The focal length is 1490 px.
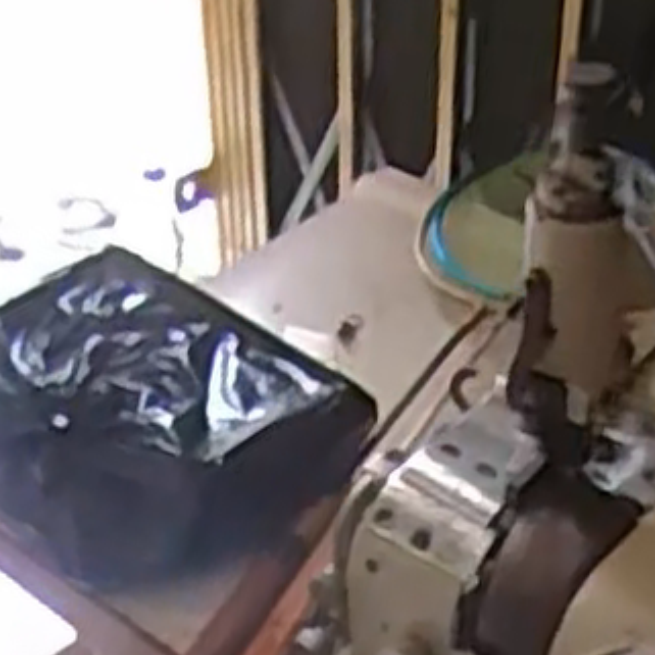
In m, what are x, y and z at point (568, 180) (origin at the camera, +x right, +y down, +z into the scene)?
(0.105, -0.064, 0.646)

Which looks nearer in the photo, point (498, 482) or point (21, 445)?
point (498, 482)

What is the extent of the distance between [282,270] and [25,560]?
1.204 ft

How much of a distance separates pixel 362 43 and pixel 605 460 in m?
0.608

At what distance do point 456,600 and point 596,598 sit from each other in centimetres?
7.8

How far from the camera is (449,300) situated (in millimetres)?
1069

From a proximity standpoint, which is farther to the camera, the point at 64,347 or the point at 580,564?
the point at 64,347

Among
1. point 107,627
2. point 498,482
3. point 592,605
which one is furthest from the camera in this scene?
point 107,627

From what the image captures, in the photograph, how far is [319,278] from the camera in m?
1.144

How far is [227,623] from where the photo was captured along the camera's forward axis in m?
0.842

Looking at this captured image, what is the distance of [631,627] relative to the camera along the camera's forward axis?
68.5 centimetres

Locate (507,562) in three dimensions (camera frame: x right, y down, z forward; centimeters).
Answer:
(9.1, 11.8, 74.8)

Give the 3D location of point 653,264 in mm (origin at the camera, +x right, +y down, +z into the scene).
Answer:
(143, -28, 647)

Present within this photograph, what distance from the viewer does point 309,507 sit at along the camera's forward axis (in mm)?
878

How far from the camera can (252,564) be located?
857 mm

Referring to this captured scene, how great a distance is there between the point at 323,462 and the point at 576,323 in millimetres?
255

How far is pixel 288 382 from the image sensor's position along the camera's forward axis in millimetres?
935

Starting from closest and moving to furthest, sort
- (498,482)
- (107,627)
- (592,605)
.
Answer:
1. (592,605)
2. (498,482)
3. (107,627)

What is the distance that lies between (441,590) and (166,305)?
1.064 feet

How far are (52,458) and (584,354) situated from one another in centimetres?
35.5

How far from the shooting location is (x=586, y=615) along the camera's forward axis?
696mm

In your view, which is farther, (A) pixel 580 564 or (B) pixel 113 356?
(B) pixel 113 356

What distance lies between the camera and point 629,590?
27.46 inches
